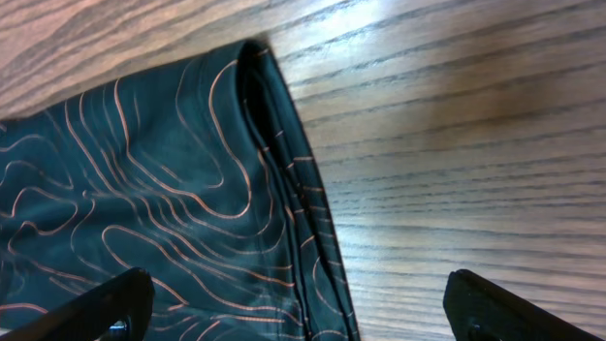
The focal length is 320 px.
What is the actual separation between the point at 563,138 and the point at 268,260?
5.44 inches

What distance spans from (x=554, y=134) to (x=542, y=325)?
3.00 inches

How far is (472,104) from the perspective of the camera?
4.46 inches

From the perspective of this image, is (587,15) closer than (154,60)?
Yes

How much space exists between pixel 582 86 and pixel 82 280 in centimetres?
31.4

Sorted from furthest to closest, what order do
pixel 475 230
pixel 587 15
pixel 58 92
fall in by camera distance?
pixel 58 92 → pixel 475 230 → pixel 587 15

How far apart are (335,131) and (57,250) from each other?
23.4cm

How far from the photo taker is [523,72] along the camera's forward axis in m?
0.105

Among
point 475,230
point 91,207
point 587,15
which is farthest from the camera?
point 91,207

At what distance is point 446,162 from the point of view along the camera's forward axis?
12.5 centimetres

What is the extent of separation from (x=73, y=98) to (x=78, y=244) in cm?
10.9

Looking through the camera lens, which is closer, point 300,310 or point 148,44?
point 148,44

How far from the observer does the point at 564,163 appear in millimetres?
112

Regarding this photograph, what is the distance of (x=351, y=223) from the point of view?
5.93 inches

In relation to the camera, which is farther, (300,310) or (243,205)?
(300,310)

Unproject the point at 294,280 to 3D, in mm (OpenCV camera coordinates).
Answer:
(-5, 60, 171)

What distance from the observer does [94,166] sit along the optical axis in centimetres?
18.4

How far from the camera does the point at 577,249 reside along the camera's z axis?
0.123 m

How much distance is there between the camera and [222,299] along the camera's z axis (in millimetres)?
200

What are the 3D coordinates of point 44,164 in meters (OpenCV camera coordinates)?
(-0.169, -0.004, 0.201)

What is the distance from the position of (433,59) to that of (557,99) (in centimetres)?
4.2

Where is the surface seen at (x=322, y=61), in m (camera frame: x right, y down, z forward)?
(0.008, -0.043, 0.124)

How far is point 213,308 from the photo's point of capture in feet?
0.680
